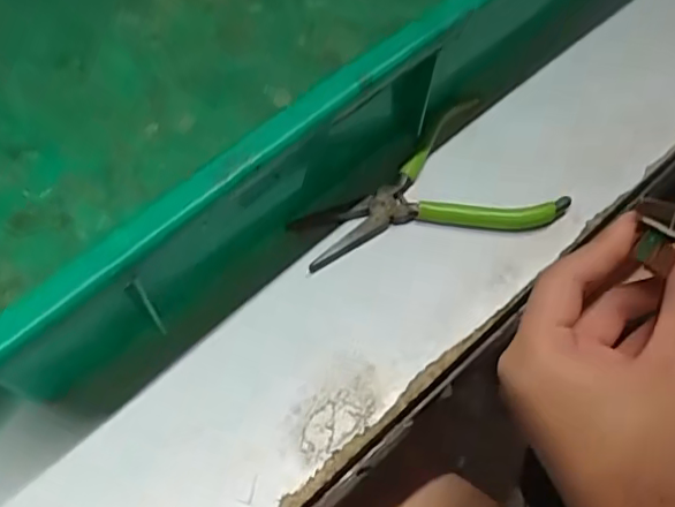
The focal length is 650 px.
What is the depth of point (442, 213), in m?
0.29
